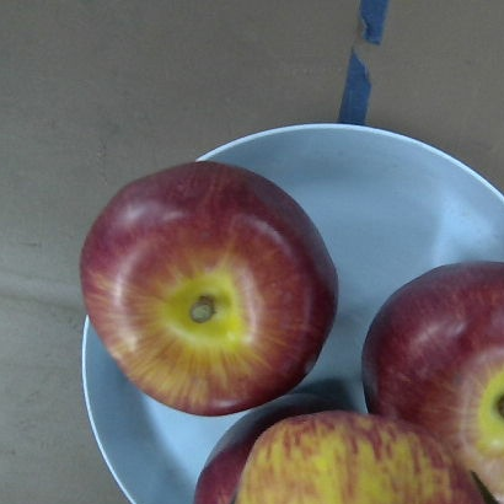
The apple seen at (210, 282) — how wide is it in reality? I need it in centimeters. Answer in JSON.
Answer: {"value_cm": 7.0}
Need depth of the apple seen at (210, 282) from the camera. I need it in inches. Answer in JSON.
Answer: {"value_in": 6.3}
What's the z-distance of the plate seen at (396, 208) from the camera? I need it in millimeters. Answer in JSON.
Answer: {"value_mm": 216}
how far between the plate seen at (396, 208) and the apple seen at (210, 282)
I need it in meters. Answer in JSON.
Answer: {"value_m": 0.087}
